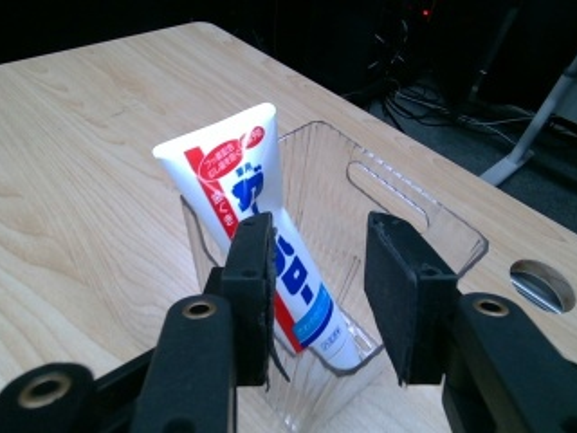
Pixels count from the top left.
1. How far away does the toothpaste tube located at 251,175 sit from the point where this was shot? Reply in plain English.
The camera is 0.174 metres from the toothpaste tube located at 251,175.
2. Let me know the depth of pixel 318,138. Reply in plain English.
It's 0.215 metres away.
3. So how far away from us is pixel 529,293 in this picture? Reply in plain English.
Roughly 0.297 metres.
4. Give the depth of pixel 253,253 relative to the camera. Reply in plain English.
Roughly 0.082 metres.
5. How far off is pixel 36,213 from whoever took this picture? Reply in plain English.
The depth is 0.291 metres.
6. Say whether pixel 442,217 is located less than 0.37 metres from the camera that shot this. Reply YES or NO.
YES
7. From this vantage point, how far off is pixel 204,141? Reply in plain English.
About 0.165 metres from the camera.
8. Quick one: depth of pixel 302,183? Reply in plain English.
Its depth is about 0.236 metres.
